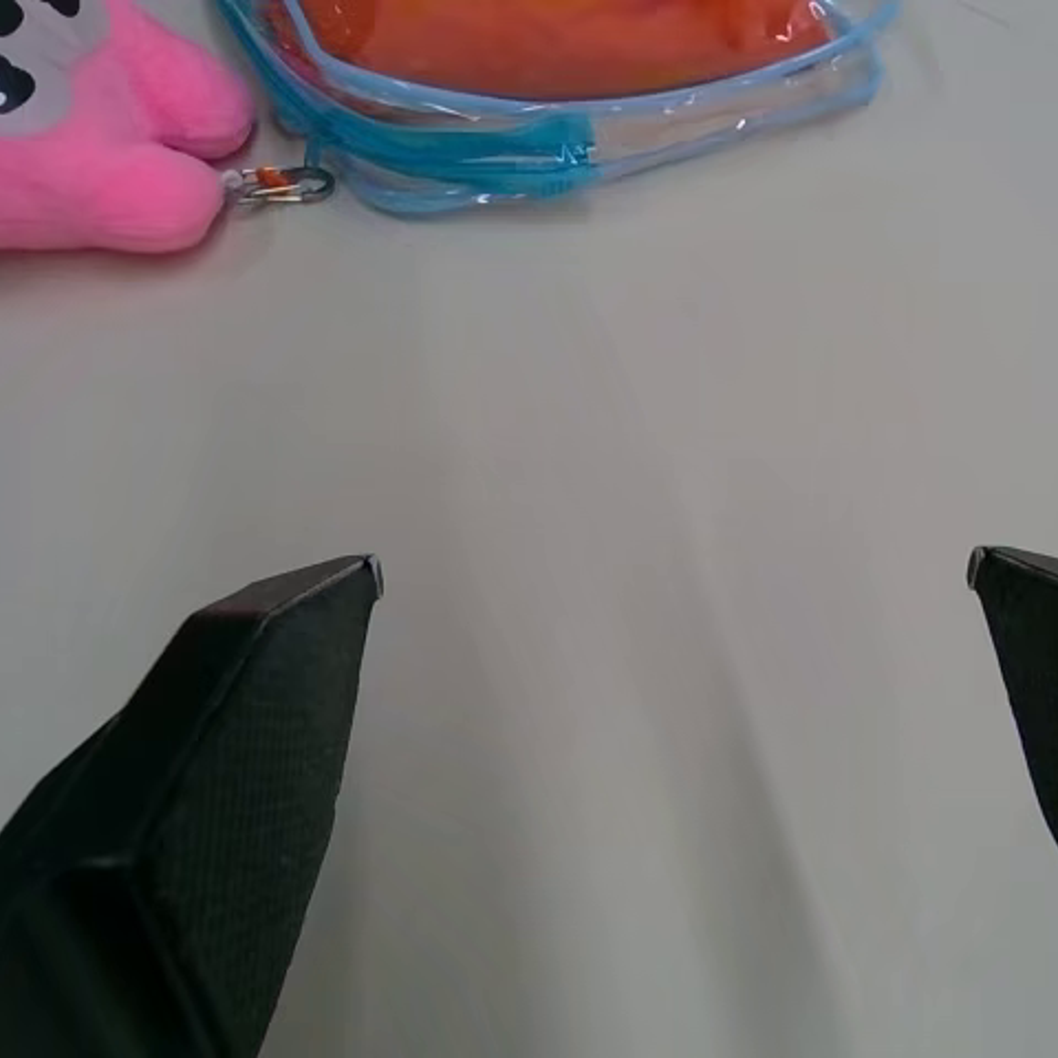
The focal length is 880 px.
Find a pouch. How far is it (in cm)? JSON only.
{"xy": [594, 159], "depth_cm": 24.1}
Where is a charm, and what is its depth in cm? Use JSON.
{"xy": [62, 111], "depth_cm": 20.7}
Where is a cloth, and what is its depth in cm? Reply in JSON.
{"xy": [547, 38], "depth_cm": 26.3}
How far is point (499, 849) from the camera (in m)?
0.148
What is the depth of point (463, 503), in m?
0.190
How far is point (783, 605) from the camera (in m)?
0.177
